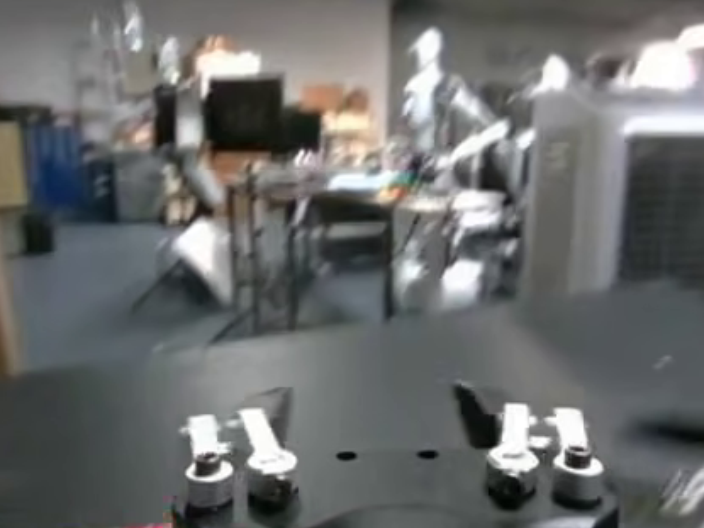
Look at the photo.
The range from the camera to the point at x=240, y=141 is 2.28 meters.
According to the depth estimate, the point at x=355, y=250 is 4.29 meters from the camera.
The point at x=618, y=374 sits 0.60 meters from the camera.
